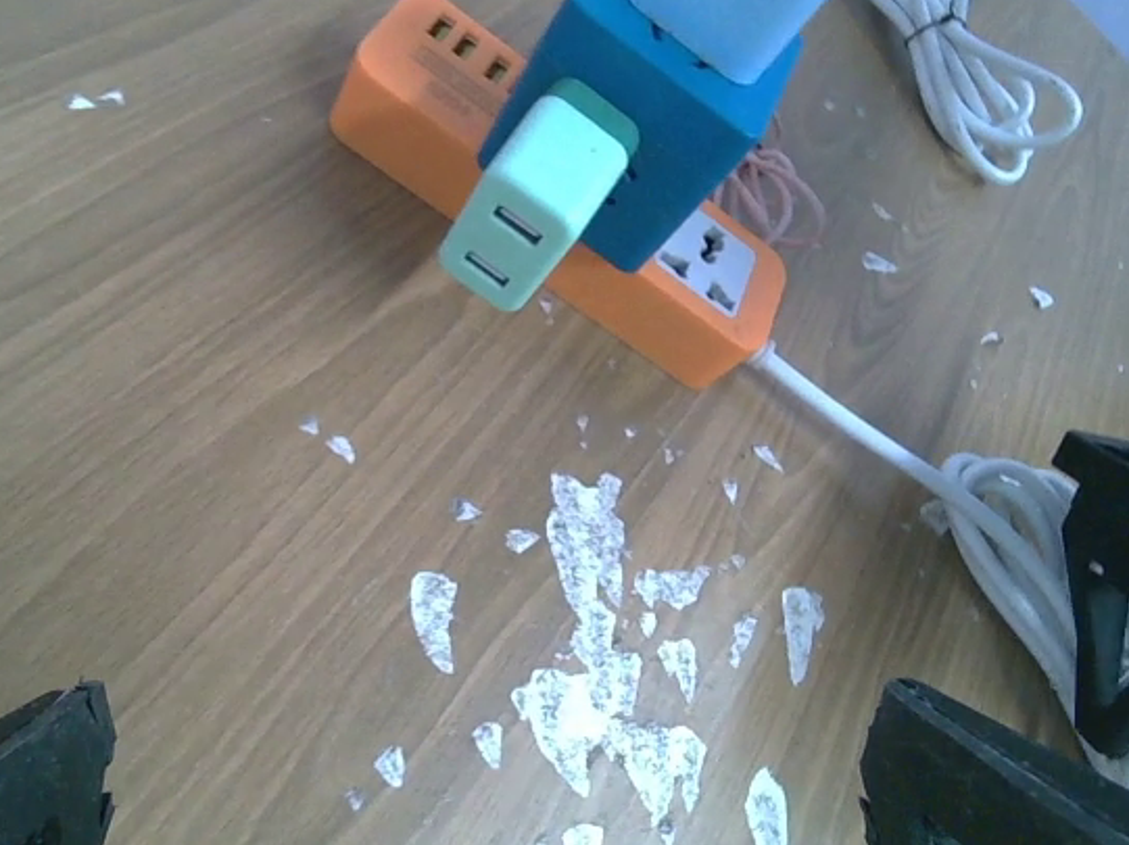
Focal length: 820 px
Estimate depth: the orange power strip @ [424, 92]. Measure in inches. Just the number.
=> 10
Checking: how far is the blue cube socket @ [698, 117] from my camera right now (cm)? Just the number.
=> 20
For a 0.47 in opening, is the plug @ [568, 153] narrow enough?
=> No.
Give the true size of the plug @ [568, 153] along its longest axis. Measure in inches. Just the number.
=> 2
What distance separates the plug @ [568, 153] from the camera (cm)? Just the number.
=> 19
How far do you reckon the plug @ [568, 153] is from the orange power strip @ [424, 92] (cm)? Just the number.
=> 8
